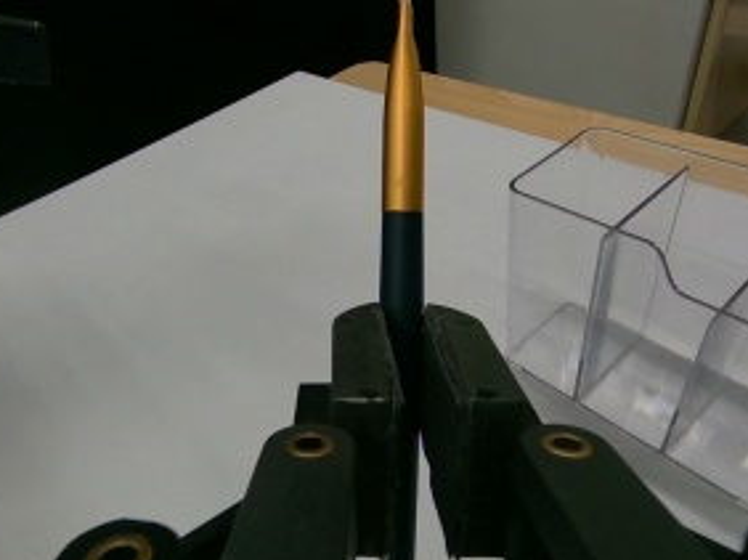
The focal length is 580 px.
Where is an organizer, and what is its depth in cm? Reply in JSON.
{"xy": [667, 338], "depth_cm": 20.2}
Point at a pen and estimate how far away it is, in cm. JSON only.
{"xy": [401, 232], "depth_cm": 8.6}
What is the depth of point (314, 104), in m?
0.558
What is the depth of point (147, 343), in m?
0.342
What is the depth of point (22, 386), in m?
0.329
